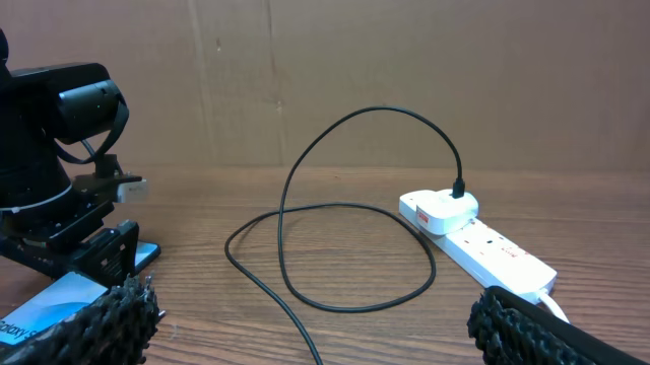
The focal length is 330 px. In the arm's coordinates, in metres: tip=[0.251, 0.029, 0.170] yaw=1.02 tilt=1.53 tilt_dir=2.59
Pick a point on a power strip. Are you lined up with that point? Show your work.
Power strip: at (498, 263)
Where the gripper would land if lowered straight down: below the image
Gap right in the image: about 0.172 m
Gap up in the image: about 0.192 m
Image right, in the arm's axes = (cos(yaw), sin(yaw)) = (cos(1.02), sin(1.02)) = (0.523, 0.852)
Image up, in the arm's axes = (-sin(yaw), cos(yaw)) = (-0.852, 0.523)
Move = gap right * image right + gap up * image up = 0.172 * (0.523, 0.852) + 0.192 * (-0.852, 0.523) = (-0.074, 0.247) m
Target = tip + move = (0.251, 0.029) + (-0.074, 0.247) = (0.177, 0.276) m
Length of the move = sqrt((-0.074)^2 + 0.247^2) = 0.258 m
Lined up (within 0.02 m)? 0.258 >= 0.02, so no
